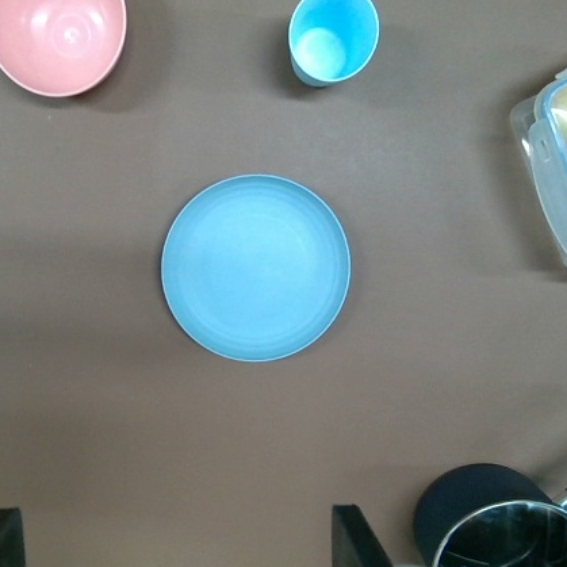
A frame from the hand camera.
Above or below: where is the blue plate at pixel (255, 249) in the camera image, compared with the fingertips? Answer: above
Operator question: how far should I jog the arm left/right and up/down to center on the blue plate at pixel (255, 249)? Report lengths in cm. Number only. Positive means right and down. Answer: (5.9, -9.1)
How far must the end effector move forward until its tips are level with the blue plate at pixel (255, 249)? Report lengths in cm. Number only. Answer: 41.6
